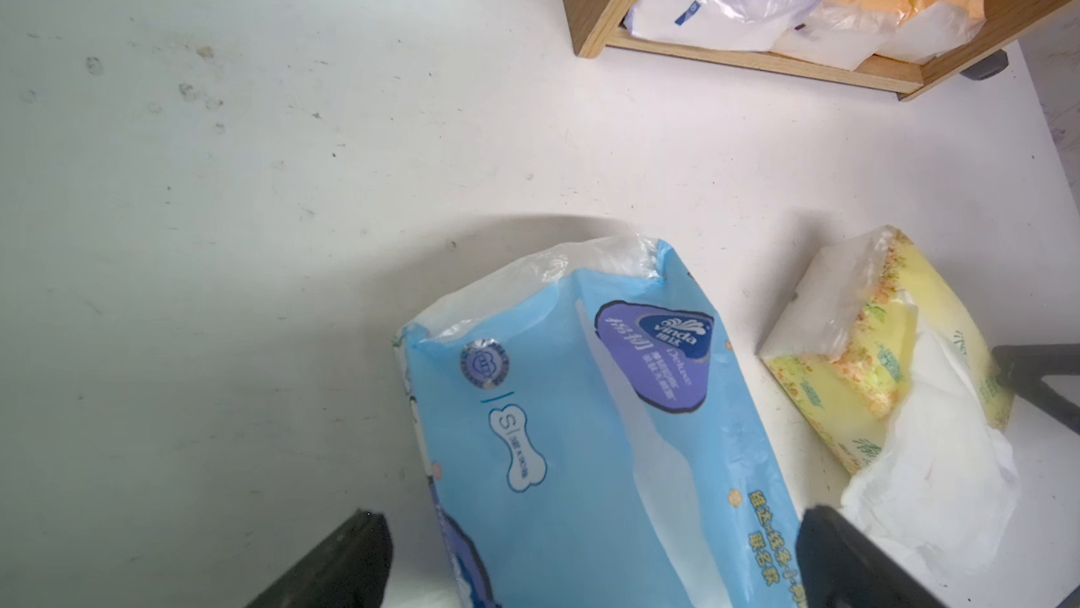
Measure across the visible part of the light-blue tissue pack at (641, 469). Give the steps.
Actual size ≈ 10.5 cm
Opposite edges: (440, 523), (766, 436)
Size in the image = √((766 - 440)² + (523 - 436)²) = 337 px
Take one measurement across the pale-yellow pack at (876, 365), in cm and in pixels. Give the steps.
Actual size ≈ 10.1 cm
Opposite edges: (807, 419), (960, 302)
Size in the image = √((960 - 807)² + (419 - 302)²) = 193 px
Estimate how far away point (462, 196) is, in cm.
17.6
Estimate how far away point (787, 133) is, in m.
0.287
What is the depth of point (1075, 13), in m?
0.589
